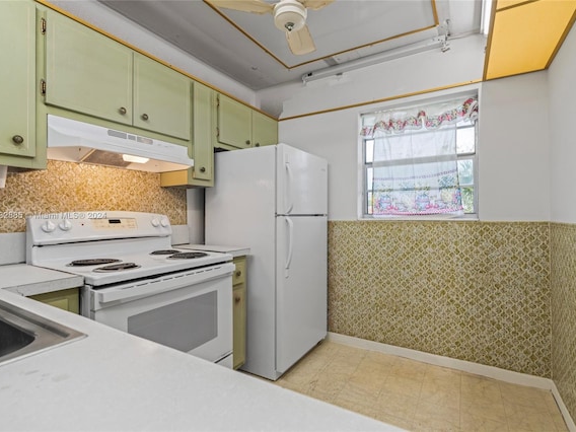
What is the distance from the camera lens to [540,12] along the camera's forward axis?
4.81ft

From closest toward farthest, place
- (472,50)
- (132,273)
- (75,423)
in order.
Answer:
(75,423)
(132,273)
(472,50)

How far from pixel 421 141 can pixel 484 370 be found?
72.4 inches

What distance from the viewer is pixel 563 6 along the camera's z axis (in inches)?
55.5

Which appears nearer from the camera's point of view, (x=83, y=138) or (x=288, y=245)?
(x=83, y=138)

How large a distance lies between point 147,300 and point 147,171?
123cm

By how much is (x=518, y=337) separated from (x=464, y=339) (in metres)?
0.35

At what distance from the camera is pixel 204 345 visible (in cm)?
179

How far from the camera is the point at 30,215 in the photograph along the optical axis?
1.77 meters

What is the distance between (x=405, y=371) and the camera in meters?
2.32

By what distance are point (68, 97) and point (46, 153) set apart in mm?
307

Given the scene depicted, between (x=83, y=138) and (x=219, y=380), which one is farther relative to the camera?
(x=83, y=138)

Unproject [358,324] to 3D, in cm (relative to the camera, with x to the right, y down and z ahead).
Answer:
(63, 97, 275)

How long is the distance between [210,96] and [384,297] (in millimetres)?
2162

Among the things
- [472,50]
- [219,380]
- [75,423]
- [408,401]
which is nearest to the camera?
[75,423]

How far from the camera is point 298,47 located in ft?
6.10

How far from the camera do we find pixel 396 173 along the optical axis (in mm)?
2697

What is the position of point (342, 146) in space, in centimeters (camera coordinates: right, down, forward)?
(51, -65, 289)

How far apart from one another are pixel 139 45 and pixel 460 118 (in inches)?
99.6

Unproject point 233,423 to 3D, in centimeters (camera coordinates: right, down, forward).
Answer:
(-7, 25, 38)

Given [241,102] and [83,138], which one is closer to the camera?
[83,138]

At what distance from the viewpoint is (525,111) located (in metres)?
2.09

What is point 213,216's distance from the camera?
255cm
